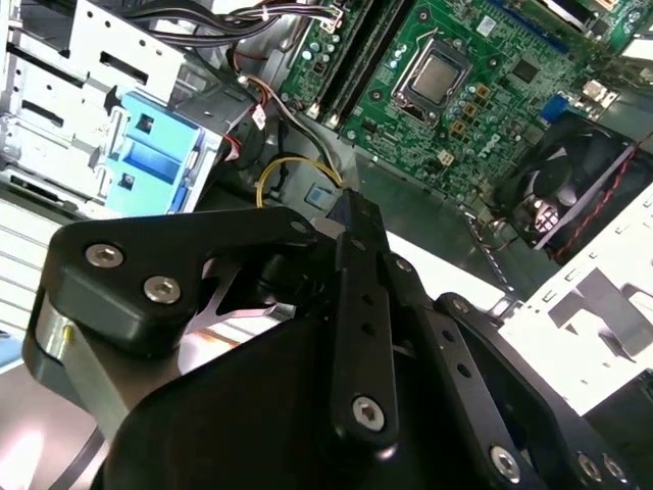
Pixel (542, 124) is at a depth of 15.0 in.
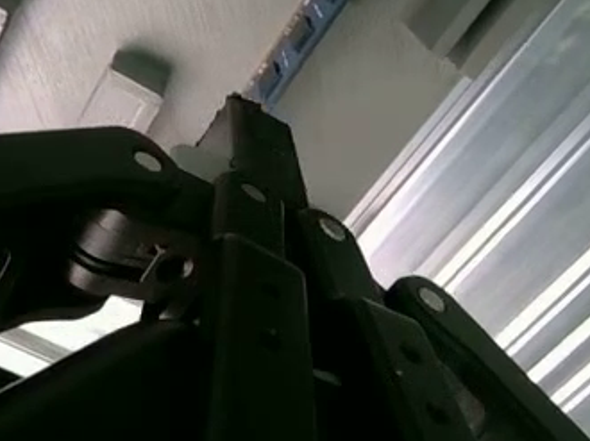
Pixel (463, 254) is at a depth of 10.0 in.
